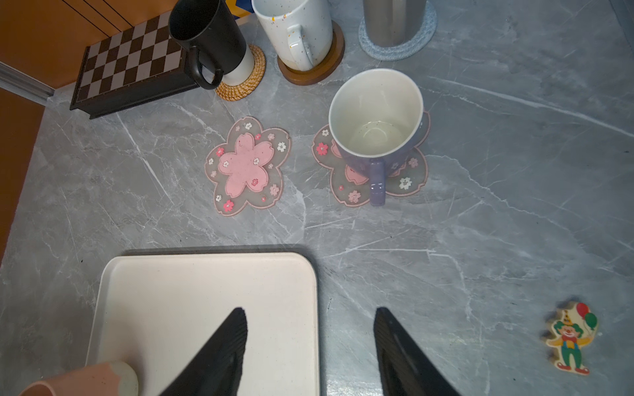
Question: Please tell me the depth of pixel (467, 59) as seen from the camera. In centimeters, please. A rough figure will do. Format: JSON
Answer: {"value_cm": 28}

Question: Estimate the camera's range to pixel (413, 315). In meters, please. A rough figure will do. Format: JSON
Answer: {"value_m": 0.24}

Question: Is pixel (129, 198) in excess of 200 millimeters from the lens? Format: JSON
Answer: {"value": true}

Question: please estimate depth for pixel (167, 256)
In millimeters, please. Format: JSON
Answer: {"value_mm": 345}

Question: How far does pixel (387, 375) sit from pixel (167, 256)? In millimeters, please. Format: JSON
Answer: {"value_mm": 365}

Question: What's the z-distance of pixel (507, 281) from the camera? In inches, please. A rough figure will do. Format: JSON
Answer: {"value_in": 9}

